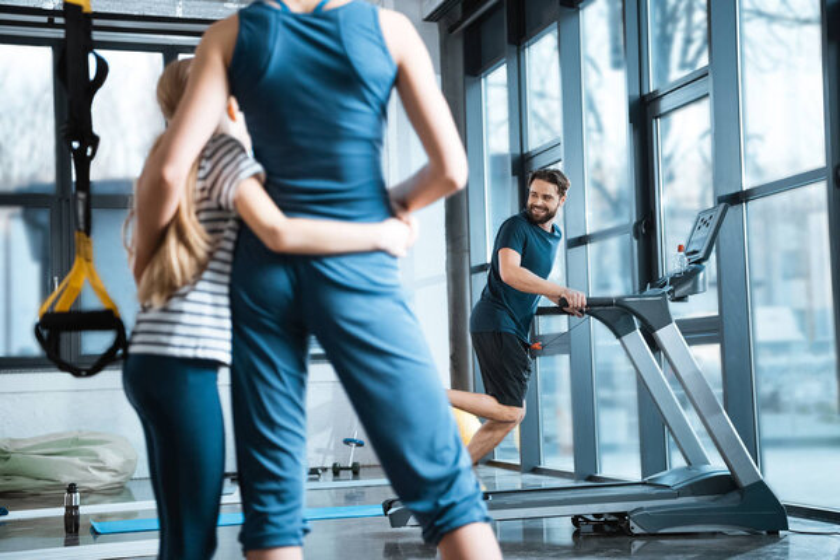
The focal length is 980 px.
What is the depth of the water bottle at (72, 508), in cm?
404.3
